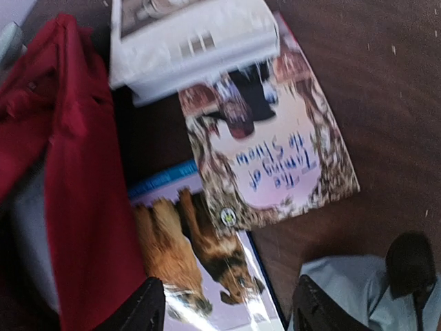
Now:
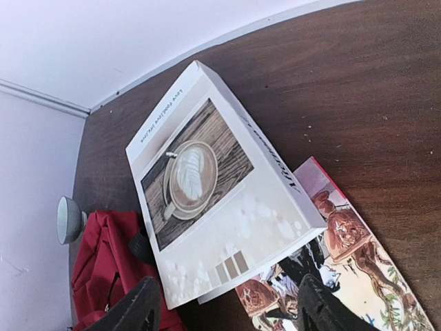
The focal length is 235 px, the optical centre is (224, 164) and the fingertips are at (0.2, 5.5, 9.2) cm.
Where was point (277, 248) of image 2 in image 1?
[245, 33]
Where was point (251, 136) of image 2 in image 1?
out of view
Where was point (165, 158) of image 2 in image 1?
out of view
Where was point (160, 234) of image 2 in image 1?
[128, 30]
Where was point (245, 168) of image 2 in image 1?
out of view
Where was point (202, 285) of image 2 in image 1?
[159, 60]
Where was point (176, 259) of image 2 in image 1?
[137, 44]
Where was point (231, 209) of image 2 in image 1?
[210, 8]
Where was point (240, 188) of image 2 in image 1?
out of view
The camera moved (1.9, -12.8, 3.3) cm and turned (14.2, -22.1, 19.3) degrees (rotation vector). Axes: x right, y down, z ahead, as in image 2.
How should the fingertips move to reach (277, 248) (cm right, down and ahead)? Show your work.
In image 1: (245, 33)
Lens distortion: too large to triangulate
Depth ≈ 14.2 cm
Right of the camera ≈ 3.4 cm
Down from the camera ≈ 5.4 cm
Offset = (right, down, depth) − fingertips = (3.4, 5.4, 14.2) − (0.2, 5.5, 9.2) = (3.2, -0.1, 5.0) cm
Would closing now pinch that exact spot? no
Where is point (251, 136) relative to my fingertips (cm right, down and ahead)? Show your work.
In image 1: out of view, so can't triangulate
Depth ≈ 17.7 cm
Right of the camera = (x − centre x) × depth ÷ focal length = (251 − 224) × 17.7 ÷ 235 = 2.0 cm
Down from the camera = (y − centre y) × depth ÷ focal length = (136 − 164) × 17.7 ÷ 235 = -2.1 cm
Offset = (right, down, depth) − fingertips = (2.0, -2.1, 17.7) − (0.2, 5.5, 9.2) = (1.8, -7.6, 8.5) cm
Would closing now pinch that exact spot? no
